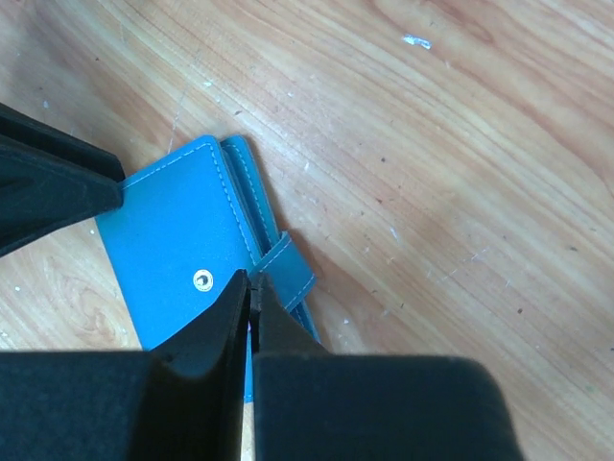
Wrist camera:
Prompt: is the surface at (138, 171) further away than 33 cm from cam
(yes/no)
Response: No.

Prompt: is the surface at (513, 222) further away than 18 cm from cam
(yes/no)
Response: No.

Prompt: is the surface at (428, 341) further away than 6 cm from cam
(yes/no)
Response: Yes.

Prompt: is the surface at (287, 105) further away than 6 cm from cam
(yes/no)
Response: Yes.

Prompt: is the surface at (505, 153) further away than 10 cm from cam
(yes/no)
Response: Yes.

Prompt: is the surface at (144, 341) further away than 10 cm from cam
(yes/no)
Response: Yes.

